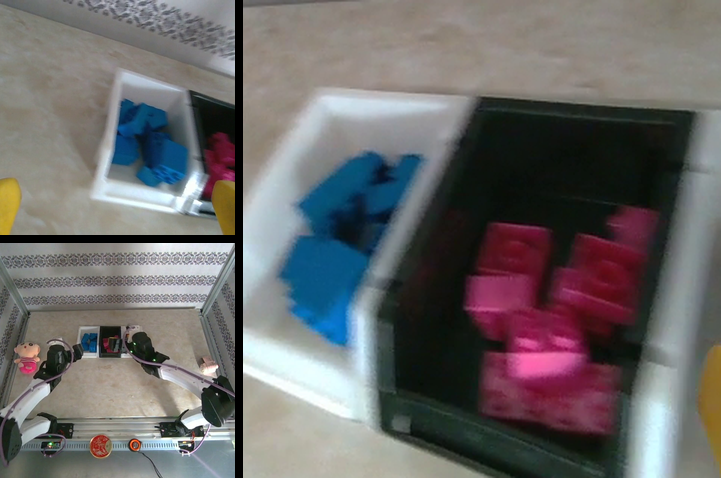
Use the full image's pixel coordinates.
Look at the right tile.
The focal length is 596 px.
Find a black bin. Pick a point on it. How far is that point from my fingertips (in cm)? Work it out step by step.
Where the fingertips would meet: pixel (409, 378), depth ~ 9.3 cm
Black bin: pixel (527, 457), depth ~ 25.0 cm
Forward = object depth - fingertip depth = 25.0 - 9.3 = 15.7 cm
Right of the fingertips ~ 5.1 cm
Down from the fingertips ~ 9.3 cm
Distance = sqrt(forward**2 + right**2 + down**2) = sqrt(15.7**2 + 5.1**2 + 9.3**2) = 18.9 cm
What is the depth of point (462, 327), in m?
0.33
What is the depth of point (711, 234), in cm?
31.2
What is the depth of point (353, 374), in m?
0.30
